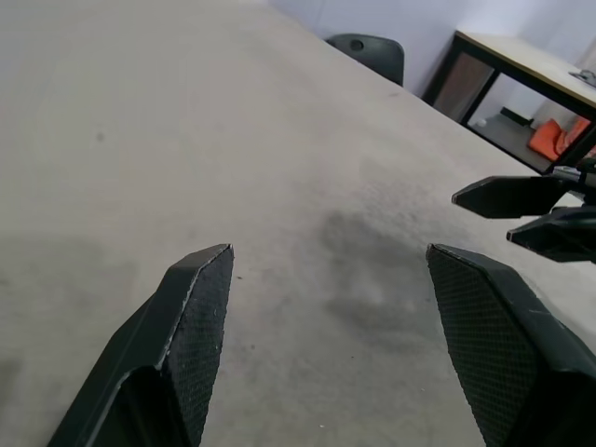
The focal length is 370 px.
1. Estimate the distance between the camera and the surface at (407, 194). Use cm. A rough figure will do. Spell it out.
Thirty-five centimetres
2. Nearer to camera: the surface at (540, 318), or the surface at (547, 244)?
The surface at (540, 318)
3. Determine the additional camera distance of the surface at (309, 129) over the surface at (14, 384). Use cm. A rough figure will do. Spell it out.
Twenty-five centimetres
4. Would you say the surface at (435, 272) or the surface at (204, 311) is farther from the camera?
The surface at (435, 272)
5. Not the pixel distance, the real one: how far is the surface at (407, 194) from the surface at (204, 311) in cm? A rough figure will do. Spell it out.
Thirty centimetres
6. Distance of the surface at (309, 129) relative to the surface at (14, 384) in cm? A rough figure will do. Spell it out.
Thirty-two centimetres
